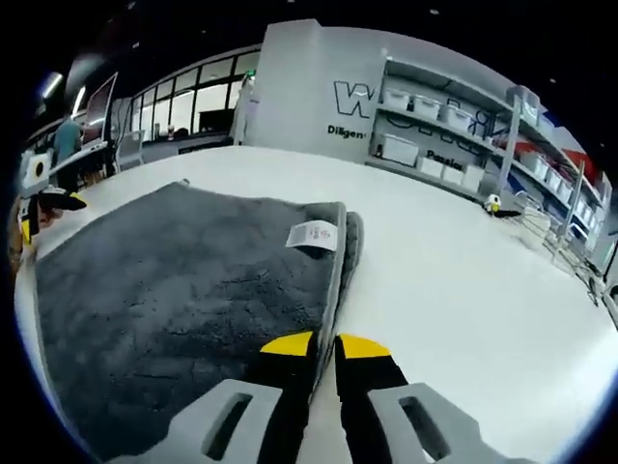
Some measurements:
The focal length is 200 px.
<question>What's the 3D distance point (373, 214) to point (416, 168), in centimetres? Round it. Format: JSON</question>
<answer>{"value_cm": 199}</answer>
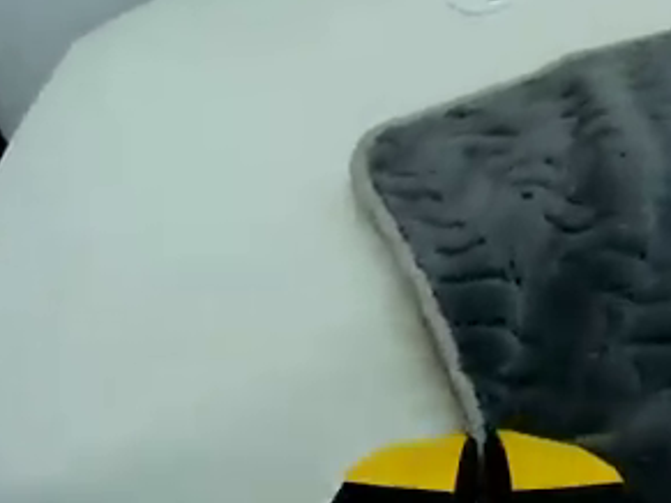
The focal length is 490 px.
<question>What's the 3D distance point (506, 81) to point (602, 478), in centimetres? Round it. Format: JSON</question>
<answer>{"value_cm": 22}</answer>
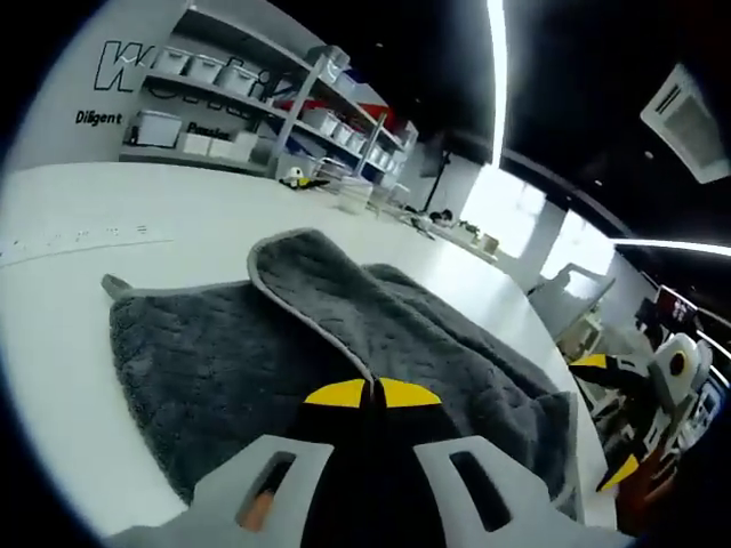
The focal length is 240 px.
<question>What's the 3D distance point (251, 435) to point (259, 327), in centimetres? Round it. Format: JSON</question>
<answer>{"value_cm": 8}</answer>
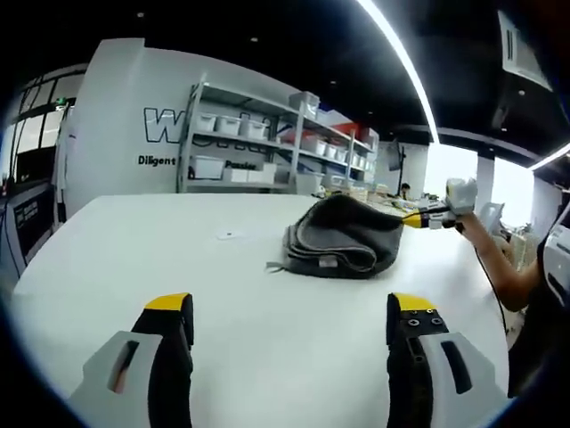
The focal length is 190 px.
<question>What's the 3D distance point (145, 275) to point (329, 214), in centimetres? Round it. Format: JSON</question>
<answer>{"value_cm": 33}</answer>
